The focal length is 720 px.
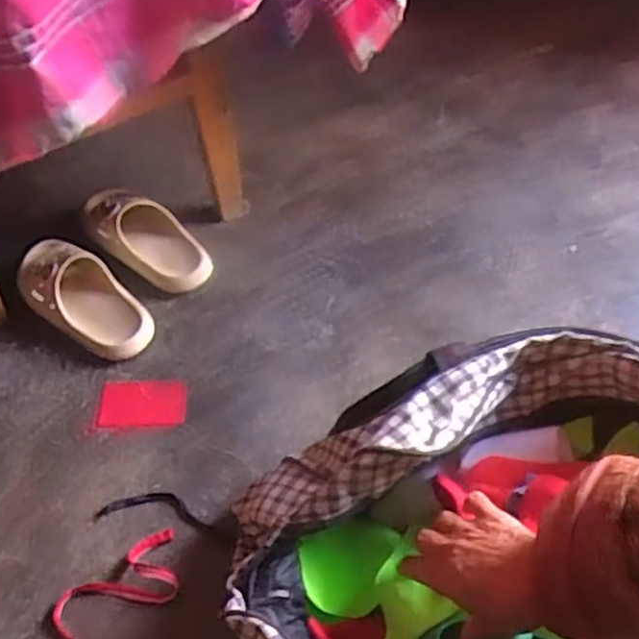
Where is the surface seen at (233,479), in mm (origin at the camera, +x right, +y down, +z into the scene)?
(-93, 174, 778)

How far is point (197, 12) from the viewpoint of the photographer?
629 millimetres

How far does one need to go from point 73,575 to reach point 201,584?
0.432 feet

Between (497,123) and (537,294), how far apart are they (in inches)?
13.37

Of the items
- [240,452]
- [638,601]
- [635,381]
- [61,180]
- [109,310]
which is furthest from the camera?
[61,180]

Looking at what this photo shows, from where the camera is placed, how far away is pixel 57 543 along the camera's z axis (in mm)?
743

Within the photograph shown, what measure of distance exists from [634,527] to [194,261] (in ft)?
2.163

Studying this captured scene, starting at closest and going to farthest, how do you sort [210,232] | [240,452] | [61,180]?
[240,452], [210,232], [61,180]

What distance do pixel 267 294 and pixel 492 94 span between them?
1.679 feet

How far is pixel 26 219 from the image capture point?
1.196m

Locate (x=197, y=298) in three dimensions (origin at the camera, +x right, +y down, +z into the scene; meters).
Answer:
(-0.158, -0.027, 0.934)

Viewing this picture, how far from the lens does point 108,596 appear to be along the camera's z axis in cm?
70.8

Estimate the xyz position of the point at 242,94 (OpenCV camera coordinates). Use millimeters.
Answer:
(-116, -338, 1094)

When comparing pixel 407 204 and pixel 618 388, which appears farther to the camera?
pixel 407 204

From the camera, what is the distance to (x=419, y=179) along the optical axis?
1049mm

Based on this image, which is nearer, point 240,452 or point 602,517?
point 602,517

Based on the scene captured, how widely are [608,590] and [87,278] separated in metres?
0.764

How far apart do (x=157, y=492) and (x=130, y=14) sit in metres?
0.472

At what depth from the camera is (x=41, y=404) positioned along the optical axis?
0.841m

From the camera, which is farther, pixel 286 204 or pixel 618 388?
pixel 286 204

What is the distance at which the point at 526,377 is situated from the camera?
0.668m

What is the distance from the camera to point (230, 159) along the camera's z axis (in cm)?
96.2

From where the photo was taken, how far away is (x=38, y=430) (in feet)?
2.683
